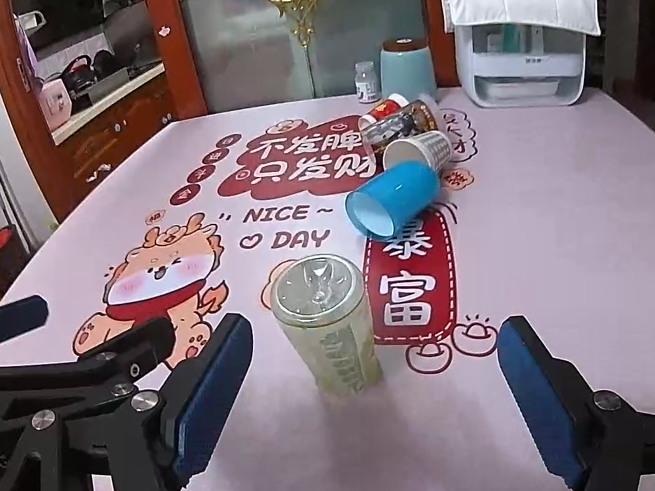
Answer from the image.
Looking at the white appliance at pixel (521, 18) and the teal canister, the camera sits closer to the white appliance.
Looking at the white paper cup at pixel (433, 150) and the blue cup at pixel (405, 189), the camera sits closer to the blue cup.
The span of the blue cup at pixel (405, 189) from edge to edge is 6.3 cm.
Measured in 3D, the distance from the blue cup at pixel (405, 189) to the white paper cup at pixel (433, 150) is 9.8 cm.
